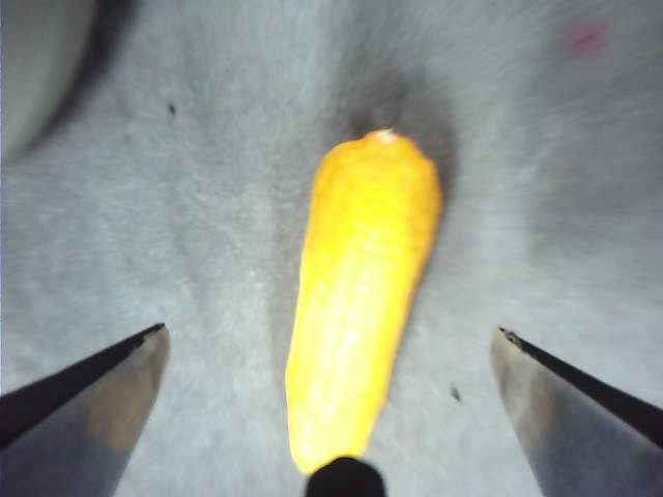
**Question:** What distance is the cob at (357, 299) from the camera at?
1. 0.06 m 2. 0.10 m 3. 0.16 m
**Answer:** 3. 0.16 m

